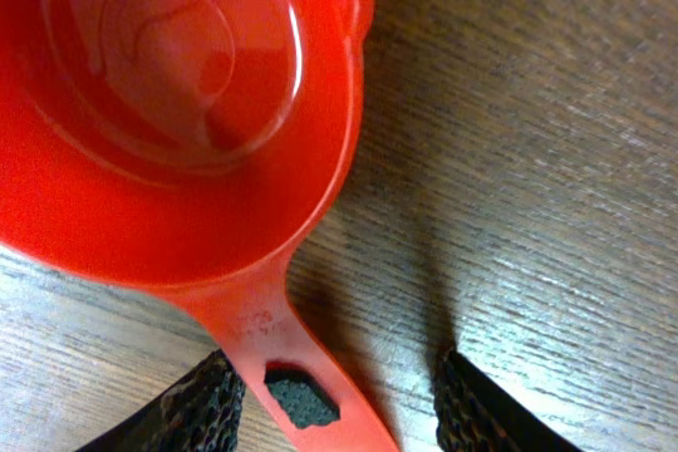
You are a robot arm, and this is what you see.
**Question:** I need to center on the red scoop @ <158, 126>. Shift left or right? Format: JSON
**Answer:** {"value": "left"}

